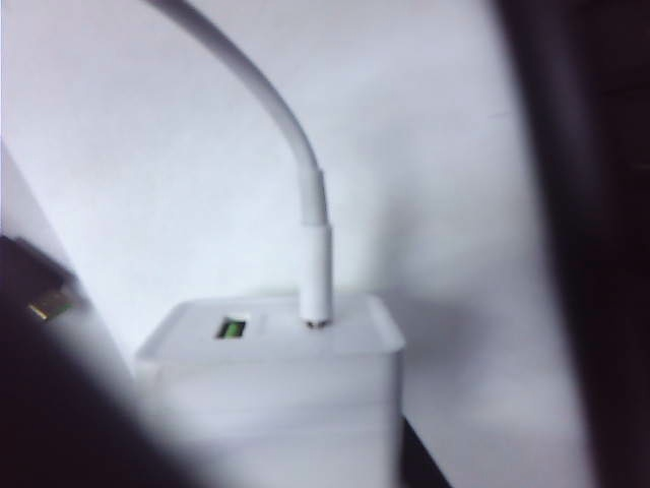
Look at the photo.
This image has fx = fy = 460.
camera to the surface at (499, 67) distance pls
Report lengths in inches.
From where the picture was taken, the surface at (499, 67) is about 4.6 in away.

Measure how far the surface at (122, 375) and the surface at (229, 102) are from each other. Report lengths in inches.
The segment joining the surface at (122, 375) and the surface at (229, 102) has a length of 4.6 in.

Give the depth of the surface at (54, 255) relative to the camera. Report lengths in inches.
Relative to the camera, the surface at (54, 255) sits at a depth of 7.0 in.

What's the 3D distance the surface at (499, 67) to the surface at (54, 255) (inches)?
Taking depth into account, the surface at (499, 67) and the surface at (54, 255) are 6.6 in apart.

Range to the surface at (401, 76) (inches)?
The surface at (401, 76) sits 4.7 in from the camera.

